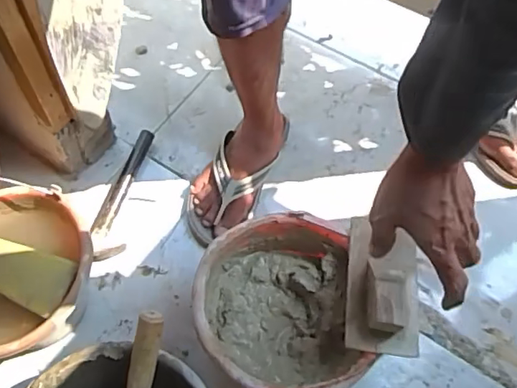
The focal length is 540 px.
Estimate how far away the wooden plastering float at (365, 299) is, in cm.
65.5
